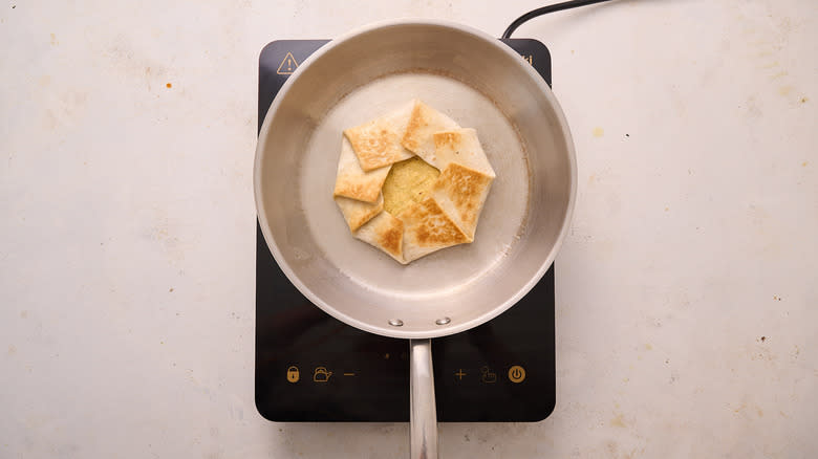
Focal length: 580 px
- Let me know the depth of the point at [153, 144]. No need to be exact.
- 587 millimetres
- So how far away from us is the point at [169, 363] in this picture? No need to be exact.
- 582 millimetres
- Give the depth of the pan interior at [469, 102] relative to the camera. No need to be exact.
- 564 millimetres
- distance camera the point at [770, 192]
No need to be exact.
- 584 millimetres
- Find the depth of the induction cooktop. No need to be exact.
- 534 millimetres
- In this picture, how far from the camera is the folded tortilla at [412, 182]? No need to be exact.
- 550 millimetres
